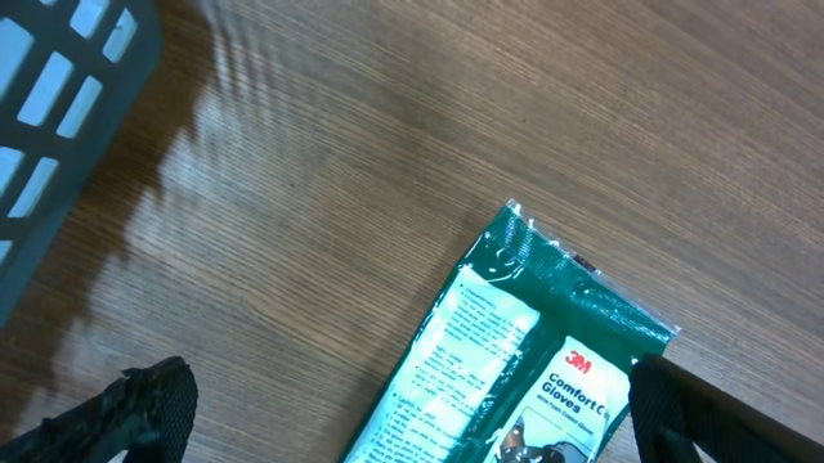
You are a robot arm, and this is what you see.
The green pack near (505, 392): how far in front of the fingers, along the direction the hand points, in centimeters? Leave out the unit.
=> 10
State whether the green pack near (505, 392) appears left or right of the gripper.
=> right
